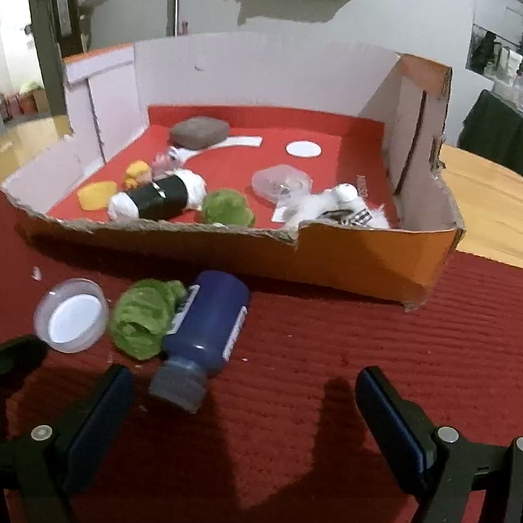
Query: Taking x to grow rightward, would the offset dx = x_object - x_centre for the green pompom be positive or negative?
1: negative 2: positive
Result: 1
Query: Which side of the green pompom do I nudge, right or left, so it ends up farther from the middle of the image?
1: right 2: left
Result: 1
